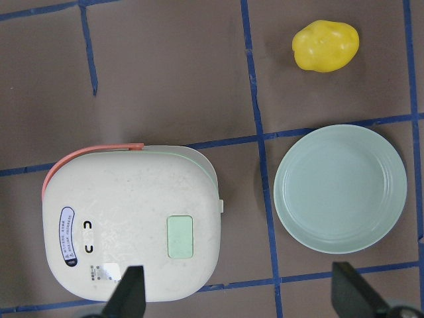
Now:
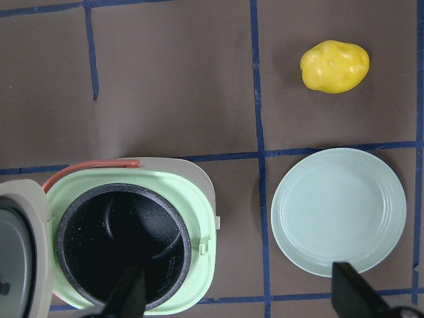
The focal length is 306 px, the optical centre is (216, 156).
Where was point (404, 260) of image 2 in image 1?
[408, 233]
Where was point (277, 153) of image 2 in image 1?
[276, 135]
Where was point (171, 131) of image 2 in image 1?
[171, 121]
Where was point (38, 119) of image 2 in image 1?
[40, 118]
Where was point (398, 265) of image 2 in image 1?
[403, 239]
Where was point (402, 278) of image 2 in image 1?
[408, 251]
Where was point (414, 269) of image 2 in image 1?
[419, 241]
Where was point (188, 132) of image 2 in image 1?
[187, 121]
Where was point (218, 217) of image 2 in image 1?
[222, 201]
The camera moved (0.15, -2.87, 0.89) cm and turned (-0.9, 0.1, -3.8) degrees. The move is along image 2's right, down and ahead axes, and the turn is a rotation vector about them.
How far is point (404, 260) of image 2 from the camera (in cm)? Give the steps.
Same point in image 1: (408, 233)
Lens distortion: small
Without the rotation = (408, 233) rotated by (0.9, -0.1, 3.8) degrees = (401, 240)
Parallax in y = 240 − 260 = -20 px
Pixels from centre = 240 − 156 = 84 px
Depth = (focal length × move down − pixels from centre × move ahead) ÷ parallax = (306 × (-2.87) − 84 × 0.89) ÷ (-20) = (-878.22 − 74.76) ÷ (-20) = -952.98 ÷ (-20) = 47.6 cm
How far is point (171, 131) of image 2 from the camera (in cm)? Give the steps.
Same point in image 1: (171, 121)
Lens distortion: small
Without the rotation = (171, 121) rotated by (0.9, -0.1, 3.8) degrees = (173, 113)
Parallax in y = 113 − 131 = -18 px
Pixels from centre = 113 − 156 = -43 px
Depth = (focal length × move down − pixels from centre × move ahead) ÷ parallax = (306 × (-2.87) − (-43) × 0.89) ÷ (-18) = (-878.22 − (-38.27)) ÷ (-18) = -839.95 ÷ (-18) = 46.7 cm
